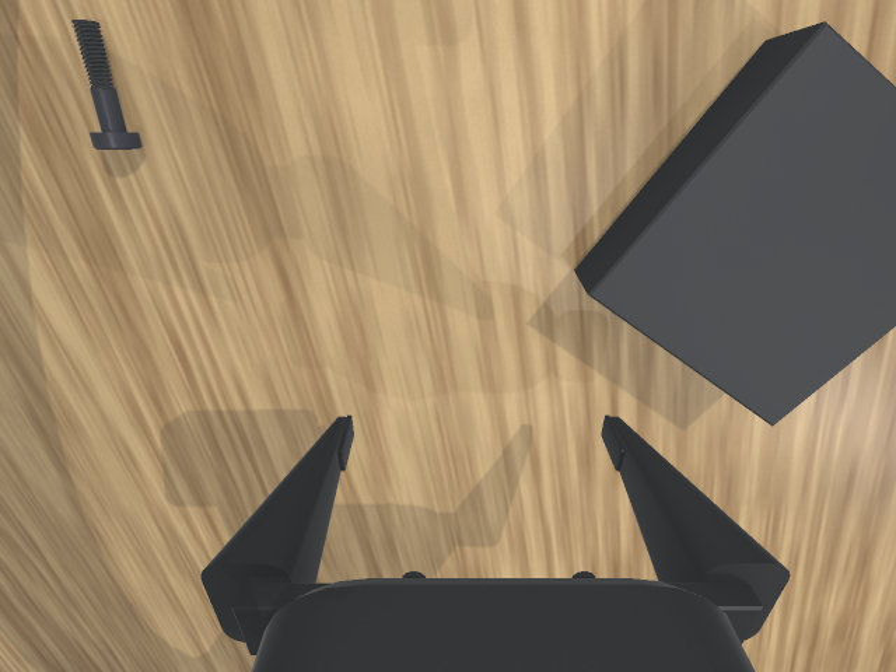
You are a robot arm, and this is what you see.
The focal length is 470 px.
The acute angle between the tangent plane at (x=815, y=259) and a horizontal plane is 0°.
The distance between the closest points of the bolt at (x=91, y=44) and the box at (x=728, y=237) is 17 cm.
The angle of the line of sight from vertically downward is 24°.
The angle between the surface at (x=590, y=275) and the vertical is 0°.
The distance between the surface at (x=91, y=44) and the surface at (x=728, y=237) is 21 cm.
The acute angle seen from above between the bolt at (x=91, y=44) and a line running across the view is 90°.
